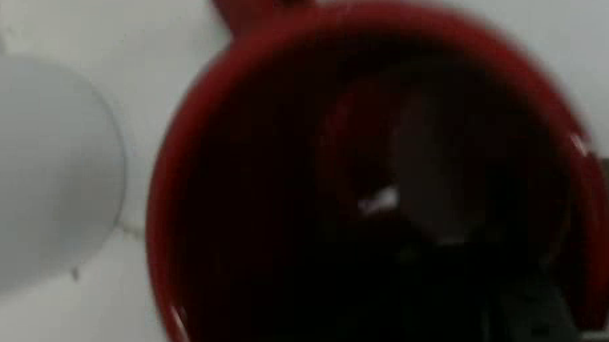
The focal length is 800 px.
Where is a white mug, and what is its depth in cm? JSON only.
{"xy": [59, 147], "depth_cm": 23.3}
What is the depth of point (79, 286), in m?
0.261
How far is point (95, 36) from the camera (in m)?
0.256
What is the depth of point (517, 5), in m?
0.233
